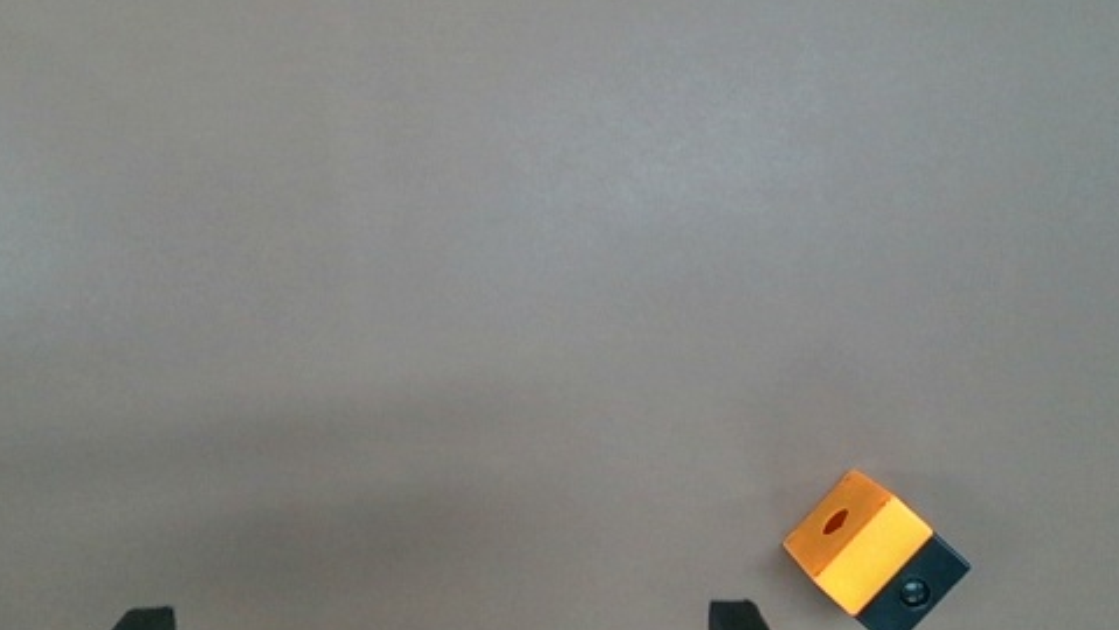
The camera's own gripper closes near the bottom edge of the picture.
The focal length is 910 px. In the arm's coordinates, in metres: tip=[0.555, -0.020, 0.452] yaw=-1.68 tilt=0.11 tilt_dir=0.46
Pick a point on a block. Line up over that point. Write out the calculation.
Block: at (863, 544)
Spot straight below the gripper: (523, 364)
Error right in the image ≈ 0.204 m
Error up in the image ≈ -0.102 m
Image right, in the arm's axes = (cos(yaw), sin(yaw)) = (cos(-1.68), sin(-1.68)) = (-0.109, -0.994)
Image up, in the arm's axes = (-sin(yaw), cos(yaw)) = (0.994, -0.109)
Move = error right × image right + error up × image up = 0.204 × (-0.109, -0.994) + (-0.102) × (0.994, -0.109) = (-0.124, -0.192) m
Goal = tip + move = (0.555, -0.020) + (-0.124, -0.192) = (0.431, -0.212) m
Distance to move = √((-0.124)² + (-0.192)²) = 0.229 m
Lined up before moving (within 0.02 m)? 0.229 ≥ 0.02, so no
